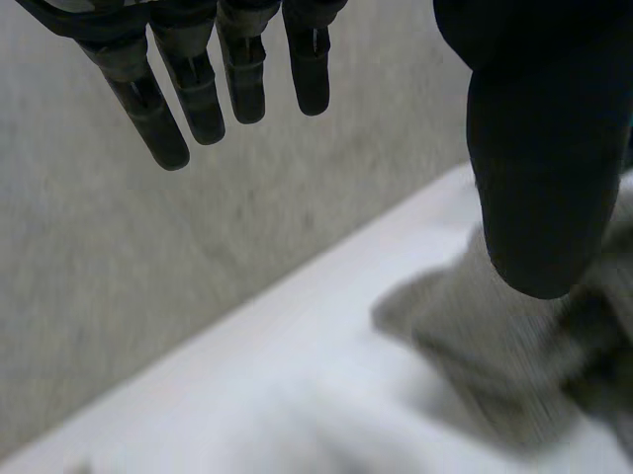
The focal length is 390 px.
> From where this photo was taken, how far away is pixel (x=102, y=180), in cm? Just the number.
59.2
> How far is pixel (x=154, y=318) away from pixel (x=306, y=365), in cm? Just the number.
34.1
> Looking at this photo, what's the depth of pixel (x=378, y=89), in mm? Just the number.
839
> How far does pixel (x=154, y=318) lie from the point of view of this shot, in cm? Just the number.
62.9
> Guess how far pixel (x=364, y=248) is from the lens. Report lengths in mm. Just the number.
678
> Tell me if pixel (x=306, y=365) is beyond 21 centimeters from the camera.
yes
